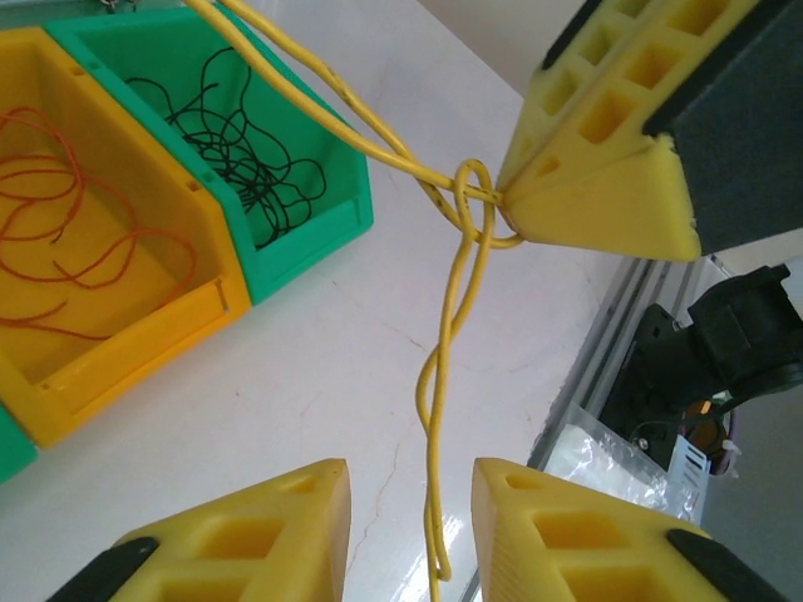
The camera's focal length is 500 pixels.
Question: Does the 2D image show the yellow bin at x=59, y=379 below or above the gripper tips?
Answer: Above.

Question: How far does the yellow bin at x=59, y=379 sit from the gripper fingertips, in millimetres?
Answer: About 189 mm.

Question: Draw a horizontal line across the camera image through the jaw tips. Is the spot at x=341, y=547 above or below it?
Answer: Below.

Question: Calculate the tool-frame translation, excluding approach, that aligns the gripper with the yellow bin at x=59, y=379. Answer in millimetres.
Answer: 150 mm left, 50 mm down.

